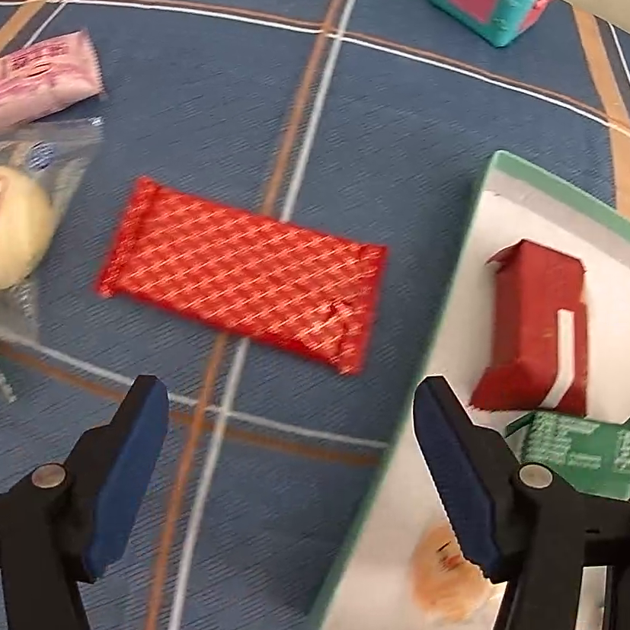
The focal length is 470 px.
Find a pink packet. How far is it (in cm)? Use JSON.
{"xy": [23, 84], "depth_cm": 20.4}
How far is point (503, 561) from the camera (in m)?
0.059
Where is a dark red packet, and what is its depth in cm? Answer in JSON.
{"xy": [538, 328], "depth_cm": 17.4}
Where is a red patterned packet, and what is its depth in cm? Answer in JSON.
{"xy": [244, 275], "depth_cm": 19.5}
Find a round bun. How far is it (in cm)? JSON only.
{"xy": [1, 229], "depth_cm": 16.7}
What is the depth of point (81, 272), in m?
0.200
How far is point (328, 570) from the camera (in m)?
0.159
